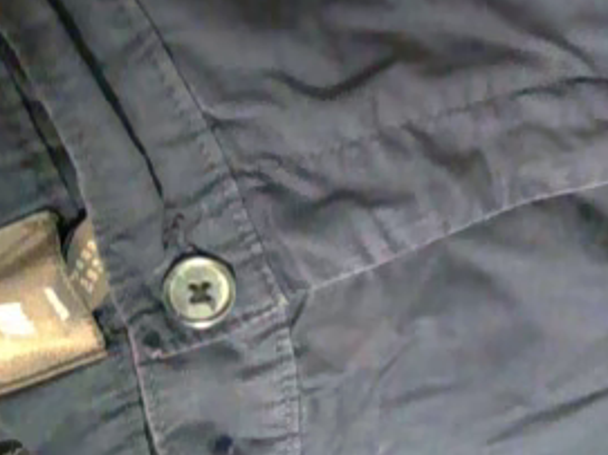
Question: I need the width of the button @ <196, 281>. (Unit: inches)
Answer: Approximately 0.7 inches.

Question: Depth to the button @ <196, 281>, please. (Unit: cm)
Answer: Its depth is about 18.8 centimeters.

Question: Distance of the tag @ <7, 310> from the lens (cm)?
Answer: The depth is 17.0 centimeters.

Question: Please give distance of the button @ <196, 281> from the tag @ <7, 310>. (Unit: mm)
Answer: The distance is about 44 millimeters.

